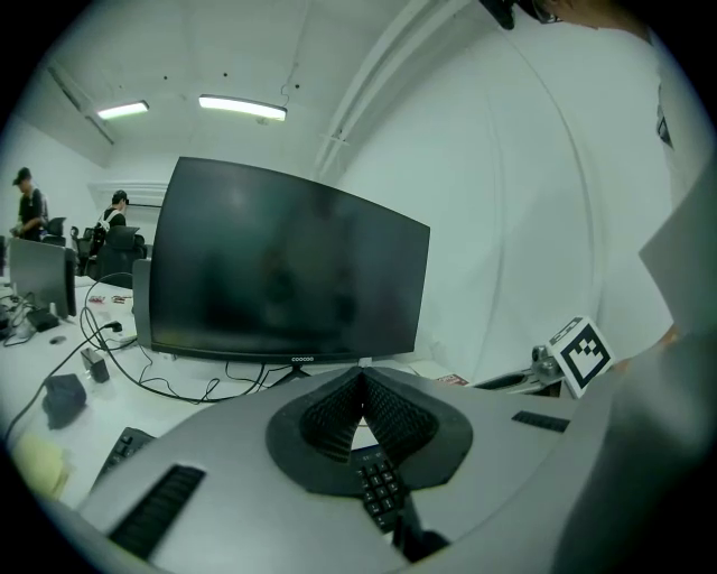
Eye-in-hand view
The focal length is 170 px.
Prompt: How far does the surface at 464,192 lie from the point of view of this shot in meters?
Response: It's about 0.596 meters away.

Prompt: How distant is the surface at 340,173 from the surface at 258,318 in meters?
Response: Straight line: 3.070 meters.

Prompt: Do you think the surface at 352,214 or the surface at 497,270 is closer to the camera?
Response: the surface at 352,214

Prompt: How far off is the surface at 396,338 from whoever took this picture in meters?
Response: The depth is 0.418 meters.

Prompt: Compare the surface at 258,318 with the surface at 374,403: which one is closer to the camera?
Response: I'd say the surface at 374,403.

